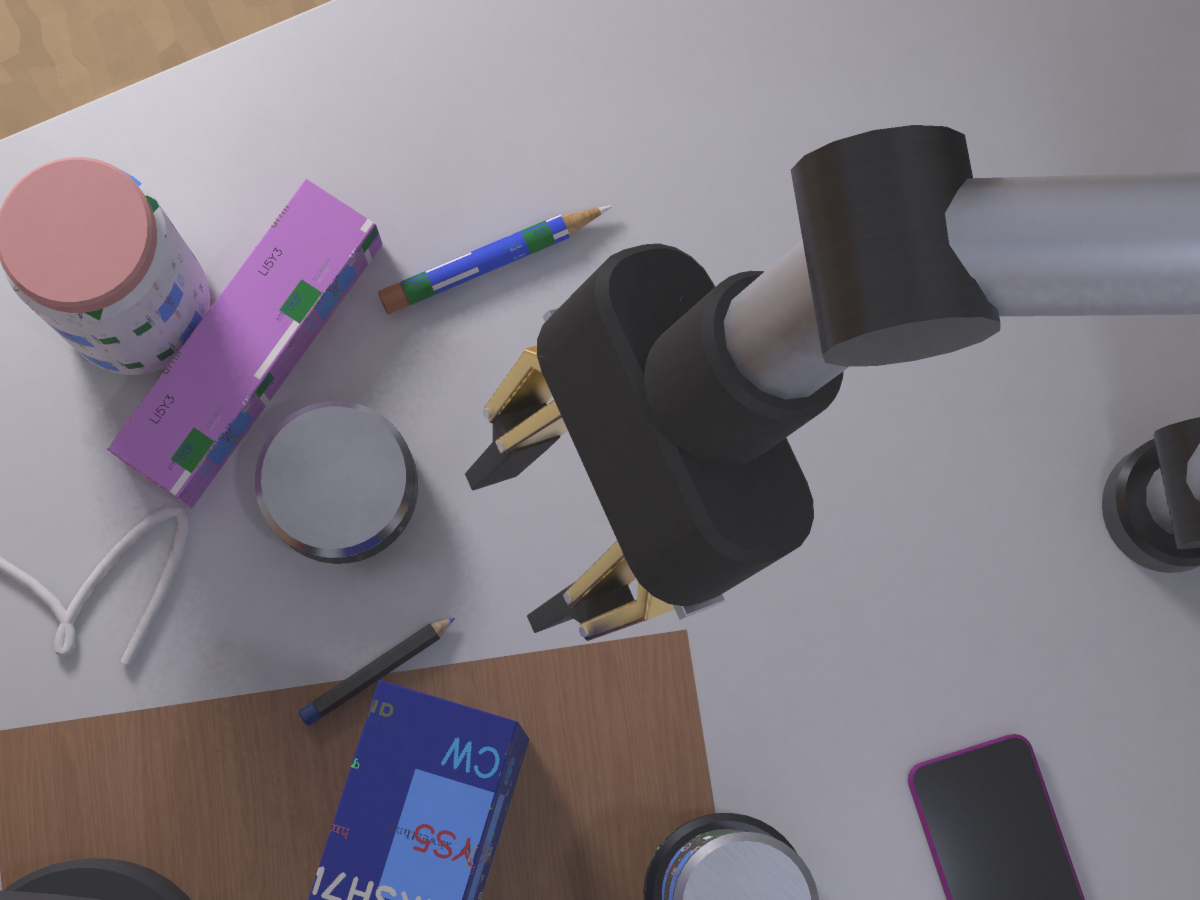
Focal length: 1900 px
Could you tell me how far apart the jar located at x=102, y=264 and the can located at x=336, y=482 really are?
17.1 cm.
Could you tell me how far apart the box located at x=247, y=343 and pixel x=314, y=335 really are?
4.7 cm.
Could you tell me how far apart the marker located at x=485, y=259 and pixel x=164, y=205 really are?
18.6 cm.
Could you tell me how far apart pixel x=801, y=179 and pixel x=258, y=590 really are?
53.9 cm.
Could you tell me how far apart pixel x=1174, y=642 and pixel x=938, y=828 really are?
16.7 cm.
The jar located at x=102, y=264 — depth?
91.9 cm.
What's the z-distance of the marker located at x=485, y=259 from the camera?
105.2 cm.
